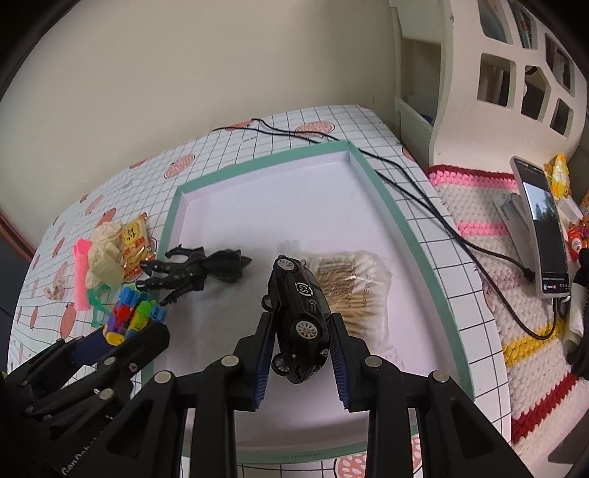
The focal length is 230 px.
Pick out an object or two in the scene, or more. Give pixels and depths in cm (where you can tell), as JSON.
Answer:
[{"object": "black toy car", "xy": [299, 312], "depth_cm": 10.2}, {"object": "box floor", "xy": [265, 205], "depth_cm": 24.5}, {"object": "crocheted mat", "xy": [487, 260], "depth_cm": 16.9}, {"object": "phone", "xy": [544, 235]}]

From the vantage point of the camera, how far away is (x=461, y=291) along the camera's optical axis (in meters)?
0.157

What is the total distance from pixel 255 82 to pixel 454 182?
437 millimetres

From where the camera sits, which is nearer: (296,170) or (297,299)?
(297,299)

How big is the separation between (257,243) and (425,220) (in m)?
0.171

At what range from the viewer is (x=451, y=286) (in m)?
0.161

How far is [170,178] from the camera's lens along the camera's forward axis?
342 millimetres

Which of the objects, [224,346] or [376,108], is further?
[376,108]

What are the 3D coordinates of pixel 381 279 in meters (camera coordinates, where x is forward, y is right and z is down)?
(0.142, 0.055, 0.013)

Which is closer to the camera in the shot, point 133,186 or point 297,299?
point 297,299

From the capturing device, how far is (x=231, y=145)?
14.20 inches

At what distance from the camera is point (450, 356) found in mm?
119

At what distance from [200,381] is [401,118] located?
22.49 inches

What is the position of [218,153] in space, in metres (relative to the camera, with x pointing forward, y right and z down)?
(0.352, -0.142, -0.188)

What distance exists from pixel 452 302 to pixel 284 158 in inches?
9.44

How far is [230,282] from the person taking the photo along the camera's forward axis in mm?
192

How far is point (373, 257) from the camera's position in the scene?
0.490 feet

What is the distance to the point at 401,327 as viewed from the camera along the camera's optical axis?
15.2 cm
